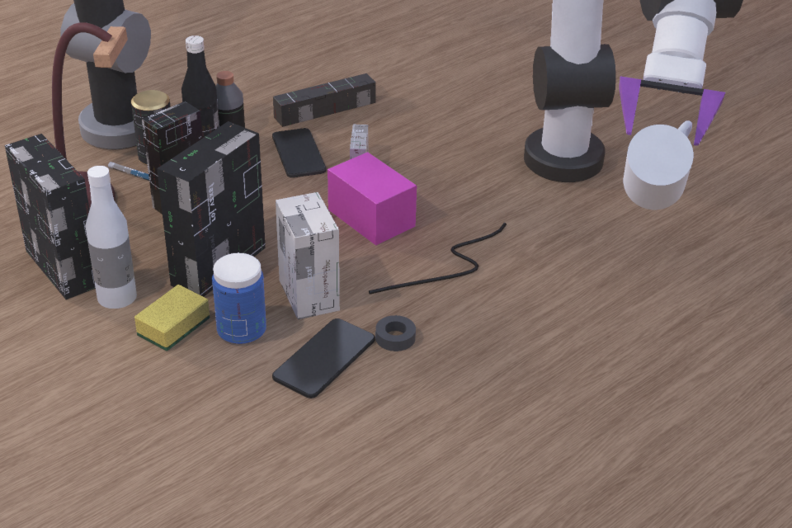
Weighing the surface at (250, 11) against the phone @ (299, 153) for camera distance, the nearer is the phone @ (299, 153).
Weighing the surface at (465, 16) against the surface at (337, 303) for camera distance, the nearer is the surface at (337, 303).
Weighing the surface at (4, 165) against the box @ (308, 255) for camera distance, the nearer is the box @ (308, 255).
